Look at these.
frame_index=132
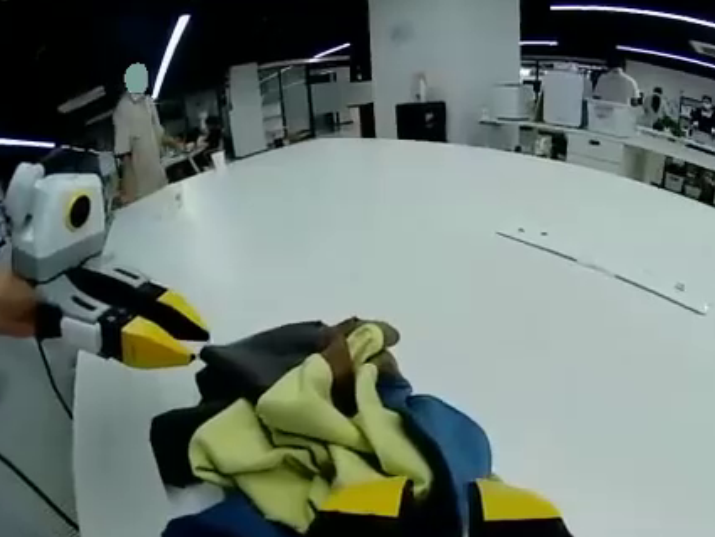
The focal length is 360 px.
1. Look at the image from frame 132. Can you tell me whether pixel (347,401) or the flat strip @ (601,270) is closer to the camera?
pixel (347,401)
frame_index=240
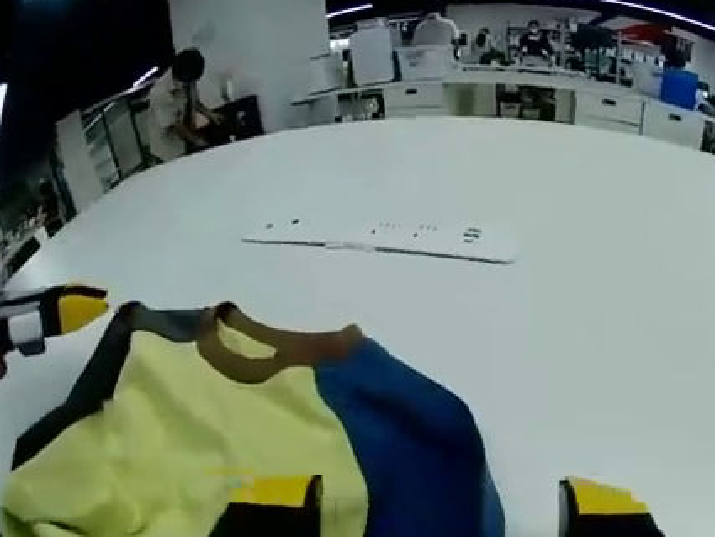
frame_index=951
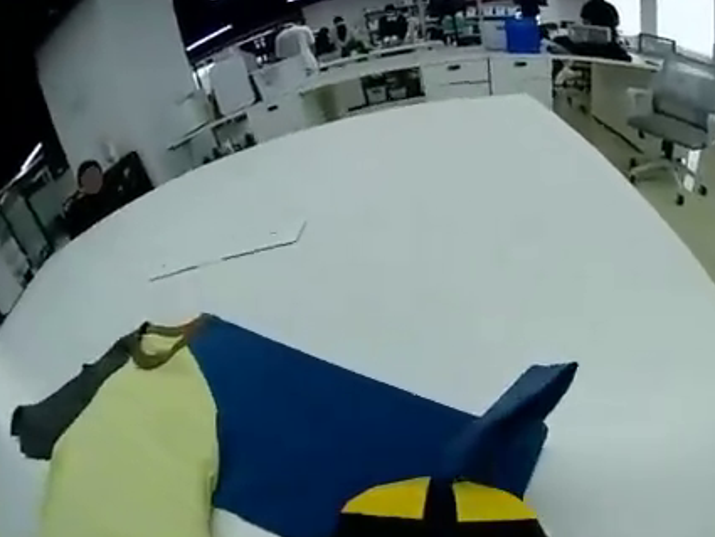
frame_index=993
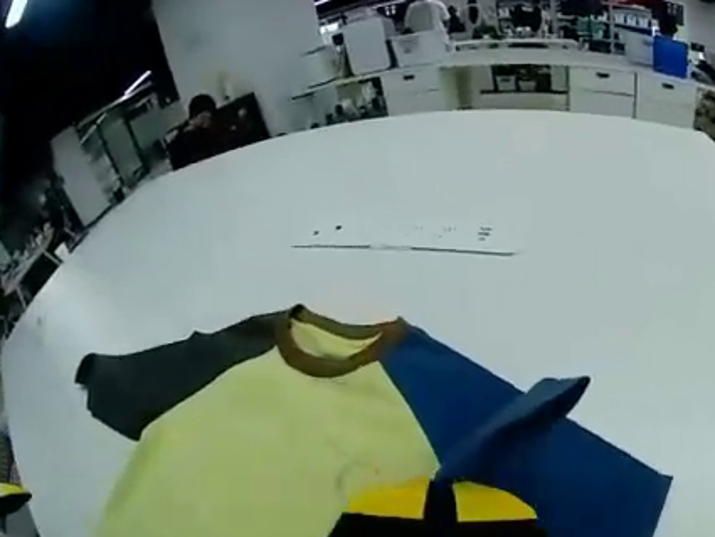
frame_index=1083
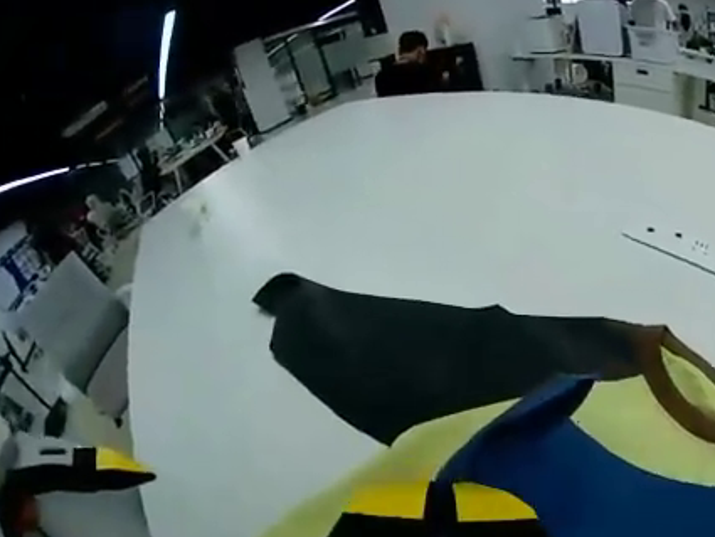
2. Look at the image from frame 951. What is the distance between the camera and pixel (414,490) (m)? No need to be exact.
0.09
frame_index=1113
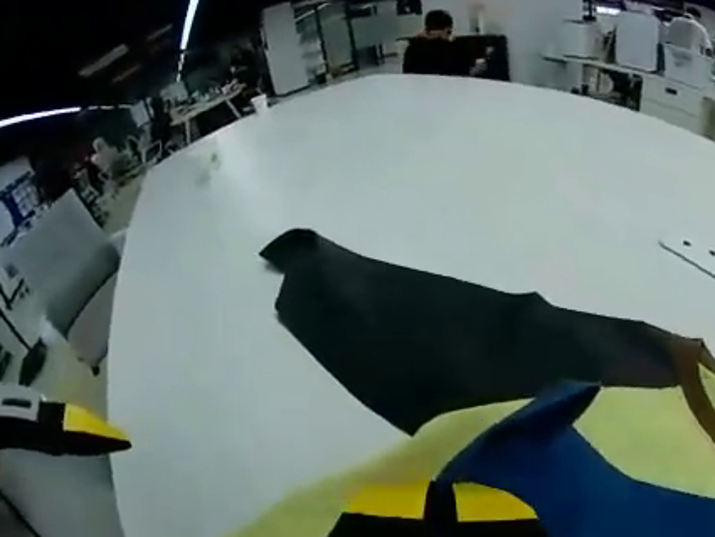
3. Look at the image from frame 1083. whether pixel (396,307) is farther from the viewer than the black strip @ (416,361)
yes
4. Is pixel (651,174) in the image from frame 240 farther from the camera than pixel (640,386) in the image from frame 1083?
yes
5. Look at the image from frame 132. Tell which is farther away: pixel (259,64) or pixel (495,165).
pixel (259,64)
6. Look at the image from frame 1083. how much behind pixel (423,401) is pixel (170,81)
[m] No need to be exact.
4.54
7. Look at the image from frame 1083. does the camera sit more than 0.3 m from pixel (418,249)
yes
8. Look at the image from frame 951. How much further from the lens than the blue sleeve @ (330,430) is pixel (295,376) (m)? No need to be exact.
0.05
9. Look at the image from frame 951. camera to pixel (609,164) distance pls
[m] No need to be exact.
0.43
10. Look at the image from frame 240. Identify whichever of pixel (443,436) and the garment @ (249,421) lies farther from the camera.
garment @ (249,421)
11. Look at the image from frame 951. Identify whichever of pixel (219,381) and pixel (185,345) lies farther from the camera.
pixel (185,345)
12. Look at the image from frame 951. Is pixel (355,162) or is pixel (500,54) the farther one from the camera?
pixel (500,54)
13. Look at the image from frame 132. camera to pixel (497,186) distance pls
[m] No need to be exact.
0.68
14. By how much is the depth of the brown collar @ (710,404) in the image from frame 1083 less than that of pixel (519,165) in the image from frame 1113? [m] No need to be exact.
0.33
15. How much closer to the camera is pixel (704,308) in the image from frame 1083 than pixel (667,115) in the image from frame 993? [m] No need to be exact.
1.15
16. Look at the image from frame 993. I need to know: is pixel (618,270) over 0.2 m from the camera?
yes
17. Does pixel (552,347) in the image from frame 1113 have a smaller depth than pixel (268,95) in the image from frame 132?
yes
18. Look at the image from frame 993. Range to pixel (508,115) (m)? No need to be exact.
0.75
